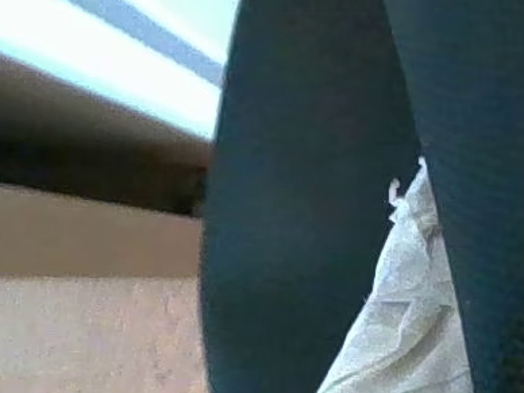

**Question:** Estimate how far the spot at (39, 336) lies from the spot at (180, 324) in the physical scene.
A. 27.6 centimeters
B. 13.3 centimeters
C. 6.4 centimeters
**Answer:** B.

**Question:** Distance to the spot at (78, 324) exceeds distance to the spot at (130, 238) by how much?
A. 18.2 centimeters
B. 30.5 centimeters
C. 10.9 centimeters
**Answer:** B.

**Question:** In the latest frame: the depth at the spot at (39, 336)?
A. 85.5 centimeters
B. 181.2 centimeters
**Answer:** A.

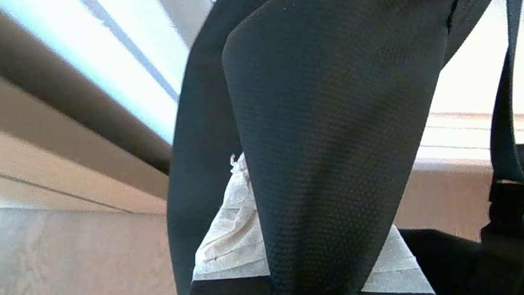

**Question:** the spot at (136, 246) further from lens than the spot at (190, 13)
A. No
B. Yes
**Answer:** B.

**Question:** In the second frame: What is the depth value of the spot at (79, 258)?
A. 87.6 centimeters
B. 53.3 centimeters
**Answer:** A.

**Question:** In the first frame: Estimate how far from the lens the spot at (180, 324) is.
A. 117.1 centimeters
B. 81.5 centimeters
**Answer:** B.

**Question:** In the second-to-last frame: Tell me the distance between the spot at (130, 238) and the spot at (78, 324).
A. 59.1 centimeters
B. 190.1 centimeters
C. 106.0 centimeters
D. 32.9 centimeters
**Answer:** D.

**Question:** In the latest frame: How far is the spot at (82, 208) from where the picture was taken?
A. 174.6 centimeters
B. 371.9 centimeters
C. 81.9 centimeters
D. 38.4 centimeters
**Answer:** C.

